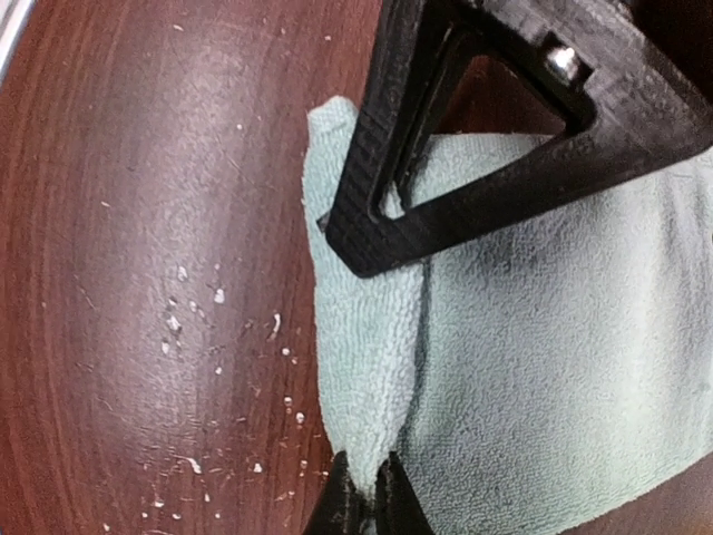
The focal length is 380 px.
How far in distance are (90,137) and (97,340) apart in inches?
2.62

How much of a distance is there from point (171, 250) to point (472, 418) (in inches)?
4.14

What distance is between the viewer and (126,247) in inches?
3.94

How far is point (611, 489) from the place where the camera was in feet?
0.371

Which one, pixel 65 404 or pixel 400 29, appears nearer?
pixel 400 29

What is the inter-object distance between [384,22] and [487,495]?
13.8 centimetres

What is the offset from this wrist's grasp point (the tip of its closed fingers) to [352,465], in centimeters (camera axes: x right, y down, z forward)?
(-0.4, -0.5, -0.8)

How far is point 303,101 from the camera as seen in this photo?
0.106 metres

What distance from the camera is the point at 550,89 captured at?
63mm

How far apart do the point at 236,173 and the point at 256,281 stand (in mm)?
32

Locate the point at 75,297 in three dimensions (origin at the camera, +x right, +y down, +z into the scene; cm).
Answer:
(-9.3, 1.0, 9.8)

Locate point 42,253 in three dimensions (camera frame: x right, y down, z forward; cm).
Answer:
(-10.8, -0.4, 9.6)

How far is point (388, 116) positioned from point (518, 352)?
8.3 centimetres

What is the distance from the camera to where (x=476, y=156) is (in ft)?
0.348

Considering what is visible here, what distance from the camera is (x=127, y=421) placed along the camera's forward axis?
99 mm

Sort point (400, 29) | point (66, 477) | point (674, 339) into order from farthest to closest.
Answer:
point (674, 339) > point (66, 477) > point (400, 29)

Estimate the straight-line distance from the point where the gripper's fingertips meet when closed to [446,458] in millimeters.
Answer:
29

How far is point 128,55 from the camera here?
0.099 metres

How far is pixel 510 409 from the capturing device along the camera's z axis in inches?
4.35

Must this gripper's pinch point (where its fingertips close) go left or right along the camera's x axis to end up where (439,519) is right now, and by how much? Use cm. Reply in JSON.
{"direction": "right", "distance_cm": 2.4}

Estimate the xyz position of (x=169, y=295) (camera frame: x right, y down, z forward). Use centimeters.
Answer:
(-5.7, 0.9, 10.2)

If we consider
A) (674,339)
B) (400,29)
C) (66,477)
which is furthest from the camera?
(674,339)

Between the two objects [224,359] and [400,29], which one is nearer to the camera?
[400,29]

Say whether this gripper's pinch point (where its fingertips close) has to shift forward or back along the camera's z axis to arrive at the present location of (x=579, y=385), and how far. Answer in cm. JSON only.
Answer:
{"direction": "forward", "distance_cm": 2.2}

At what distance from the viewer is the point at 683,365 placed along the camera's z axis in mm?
119
